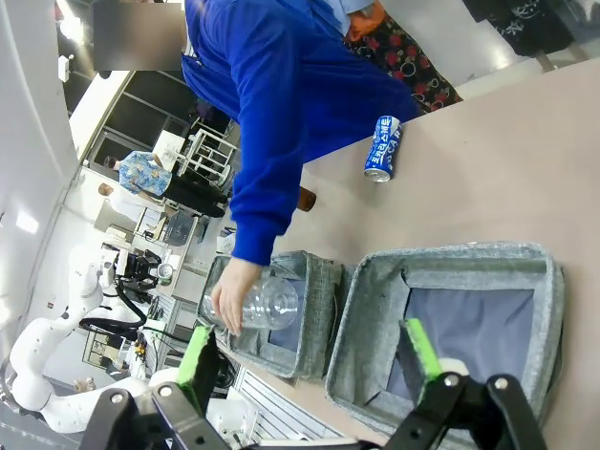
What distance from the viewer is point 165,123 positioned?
5.67m

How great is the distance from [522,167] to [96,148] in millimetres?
6367

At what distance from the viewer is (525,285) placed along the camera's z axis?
33.6cm

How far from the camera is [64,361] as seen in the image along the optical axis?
4808mm

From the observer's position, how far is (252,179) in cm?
55.0

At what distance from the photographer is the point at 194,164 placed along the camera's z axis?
4.96 m

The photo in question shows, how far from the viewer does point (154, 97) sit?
5.55 meters

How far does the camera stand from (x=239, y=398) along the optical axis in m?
1.04

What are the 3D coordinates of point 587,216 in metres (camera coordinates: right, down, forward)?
(0.335, -0.012, 0.301)

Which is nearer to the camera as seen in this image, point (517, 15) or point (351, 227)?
point (351, 227)

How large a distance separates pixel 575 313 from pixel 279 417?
2.632 ft

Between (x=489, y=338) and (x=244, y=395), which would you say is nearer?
(x=489, y=338)

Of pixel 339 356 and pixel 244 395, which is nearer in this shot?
pixel 339 356

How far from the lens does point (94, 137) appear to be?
17.062ft

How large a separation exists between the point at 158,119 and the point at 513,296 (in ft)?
20.64

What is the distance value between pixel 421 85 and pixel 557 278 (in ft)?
3.70

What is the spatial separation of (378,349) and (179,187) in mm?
4264

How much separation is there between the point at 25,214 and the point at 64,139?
1283 millimetres

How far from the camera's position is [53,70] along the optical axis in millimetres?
2838

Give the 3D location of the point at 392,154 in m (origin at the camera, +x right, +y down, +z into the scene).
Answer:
(0.177, -0.137, 0.638)

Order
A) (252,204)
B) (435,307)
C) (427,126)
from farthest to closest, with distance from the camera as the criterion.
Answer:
(427,126) > (252,204) > (435,307)

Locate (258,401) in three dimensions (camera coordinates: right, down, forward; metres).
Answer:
(-0.129, 0.546, 0.963)

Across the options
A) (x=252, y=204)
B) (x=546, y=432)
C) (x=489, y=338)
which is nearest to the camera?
(x=546, y=432)
